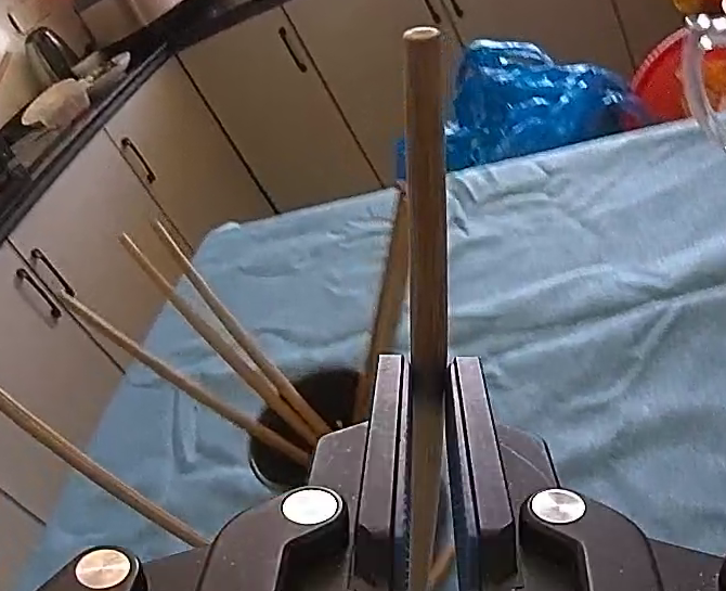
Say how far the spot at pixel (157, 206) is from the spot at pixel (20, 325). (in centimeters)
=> 49.9 centimeters
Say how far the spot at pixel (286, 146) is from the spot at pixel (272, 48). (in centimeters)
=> 30.3 centimeters
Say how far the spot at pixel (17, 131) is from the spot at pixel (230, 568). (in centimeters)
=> 185.4 centimeters
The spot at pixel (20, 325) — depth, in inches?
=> 45.3 inches
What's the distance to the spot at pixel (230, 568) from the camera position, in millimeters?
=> 72 millimeters
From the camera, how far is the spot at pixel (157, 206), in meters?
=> 1.534 meters
